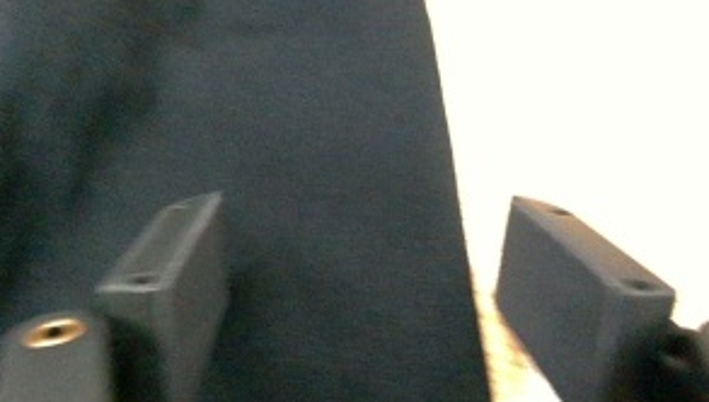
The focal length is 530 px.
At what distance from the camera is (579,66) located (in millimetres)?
143

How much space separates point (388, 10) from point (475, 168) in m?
0.056

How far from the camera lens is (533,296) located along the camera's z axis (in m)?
0.083

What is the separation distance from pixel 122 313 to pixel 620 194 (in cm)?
10.8

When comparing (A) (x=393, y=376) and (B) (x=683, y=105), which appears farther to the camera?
(B) (x=683, y=105)

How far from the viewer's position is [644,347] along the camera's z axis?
6.7cm

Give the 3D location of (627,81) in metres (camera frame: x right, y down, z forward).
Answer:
(0.070, -0.031, 0.141)

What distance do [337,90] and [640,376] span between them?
92 mm

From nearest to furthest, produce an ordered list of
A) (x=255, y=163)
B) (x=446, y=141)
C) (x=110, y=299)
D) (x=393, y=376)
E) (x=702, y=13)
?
(x=110, y=299), (x=393, y=376), (x=255, y=163), (x=446, y=141), (x=702, y=13)

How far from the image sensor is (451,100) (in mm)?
136

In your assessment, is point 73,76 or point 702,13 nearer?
point 73,76

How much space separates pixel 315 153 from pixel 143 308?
0.181 ft

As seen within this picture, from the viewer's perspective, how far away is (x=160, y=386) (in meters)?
0.064

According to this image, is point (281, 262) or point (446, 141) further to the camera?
point (446, 141)

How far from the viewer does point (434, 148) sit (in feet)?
0.420

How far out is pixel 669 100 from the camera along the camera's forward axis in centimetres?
13.9

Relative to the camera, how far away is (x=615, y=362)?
0.068 meters

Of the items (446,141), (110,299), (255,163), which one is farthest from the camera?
(446,141)

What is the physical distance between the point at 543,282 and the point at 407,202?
31mm

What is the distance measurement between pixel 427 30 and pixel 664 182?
0.070 meters

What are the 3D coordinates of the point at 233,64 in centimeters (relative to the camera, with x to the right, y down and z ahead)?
(-2.9, -3.3, 12.5)

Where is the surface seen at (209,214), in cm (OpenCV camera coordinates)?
(-2.4, 0.2, 8.5)

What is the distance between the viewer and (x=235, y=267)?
0.096 meters
